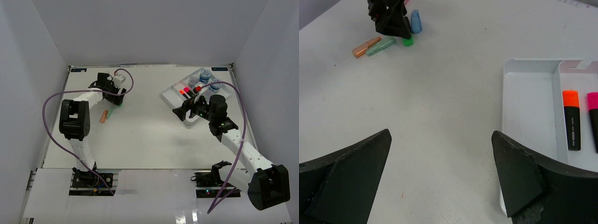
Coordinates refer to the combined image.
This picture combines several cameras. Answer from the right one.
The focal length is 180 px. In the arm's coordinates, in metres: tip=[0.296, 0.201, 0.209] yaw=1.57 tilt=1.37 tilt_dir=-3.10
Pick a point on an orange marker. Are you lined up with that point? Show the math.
Orange marker: pixel (572, 119)
Going straight down, the gripper lands at: (464, 174)
Offset right in the picture ≈ 0.184 m
Offset up in the picture ≈ 0.080 m
Picture right, in the arm's axes = (cos(yaw), sin(yaw)) = (cos(1.57), sin(1.57)) = (0.001, 1.000)
Picture up, in the arm's axes = (-sin(yaw), cos(yaw)) = (-1.000, 0.001)
Move = offset right × picture right + offset up × picture up = 0.184 × (0.001, 1.000) + 0.080 × (-1.000, 0.001) = (-0.080, 0.184) m
New position = tip + move = (0.296, 0.201) + (-0.080, 0.184) = (0.216, 0.385) m
Distance to move = √((-0.080)² + 0.184²) = 0.201 m
Lined up (within 0.02 m)? 0.201 ≥ 0.02, so no
